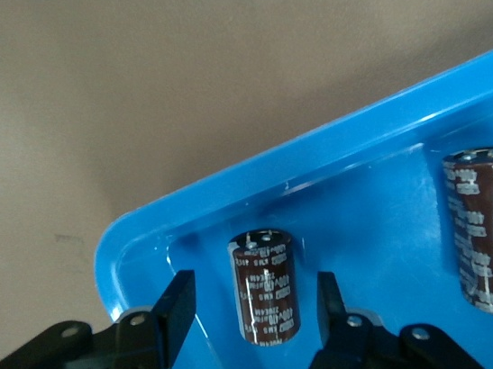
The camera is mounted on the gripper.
1. Please, the length of the small brown capacitor located at (265, 288)? Give it in centimetres. No need to be exact.
about 5 cm
2. For a two-finger grasp, how wide is the small brown capacitor located at (265, 288)? Give it in centimetres. No need to be exact.
about 3 cm
3. What's the camera depth reading for the small brown capacitor located at (265, 288)? Give it in centimetres. No need to be exact.
about 15 cm
